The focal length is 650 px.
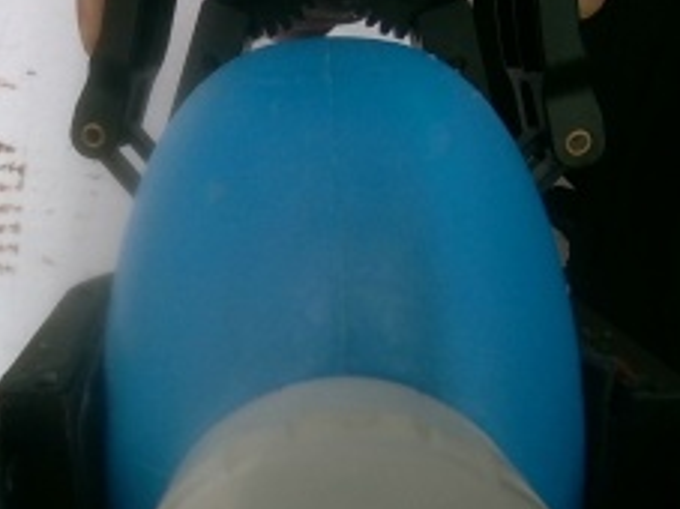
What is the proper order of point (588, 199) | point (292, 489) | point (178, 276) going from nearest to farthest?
point (292, 489)
point (178, 276)
point (588, 199)

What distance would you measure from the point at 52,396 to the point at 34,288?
1.013ft

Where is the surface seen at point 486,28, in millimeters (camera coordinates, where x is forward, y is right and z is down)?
(139, 29, -46)

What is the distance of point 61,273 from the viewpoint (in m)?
0.343

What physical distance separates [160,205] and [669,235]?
1.319 feet

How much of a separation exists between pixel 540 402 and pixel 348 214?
29 mm

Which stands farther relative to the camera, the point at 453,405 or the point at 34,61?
the point at 34,61

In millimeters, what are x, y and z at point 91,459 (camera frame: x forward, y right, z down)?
(72, -29, 24)

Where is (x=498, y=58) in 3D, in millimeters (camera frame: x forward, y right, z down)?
(138, 31, -39)

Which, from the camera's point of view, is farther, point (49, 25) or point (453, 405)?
point (49, 25)

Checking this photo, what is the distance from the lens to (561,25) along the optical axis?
0.425ft

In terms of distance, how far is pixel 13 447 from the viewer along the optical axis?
0.222 ft

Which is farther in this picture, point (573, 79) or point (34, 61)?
point (34, 61)

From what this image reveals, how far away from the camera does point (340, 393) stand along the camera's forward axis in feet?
0.201

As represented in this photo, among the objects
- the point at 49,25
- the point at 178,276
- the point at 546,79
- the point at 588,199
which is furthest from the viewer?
the point at 588,199

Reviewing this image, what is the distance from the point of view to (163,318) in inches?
2.80

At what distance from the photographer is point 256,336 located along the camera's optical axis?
0.068 metres

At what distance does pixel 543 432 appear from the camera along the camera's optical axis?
7.3 cm

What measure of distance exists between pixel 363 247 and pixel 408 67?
2.6cm

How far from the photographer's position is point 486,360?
0.071 m

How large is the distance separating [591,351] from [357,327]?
0.110 feet

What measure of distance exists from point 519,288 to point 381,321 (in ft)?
0.057

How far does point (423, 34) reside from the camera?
13.2 cm
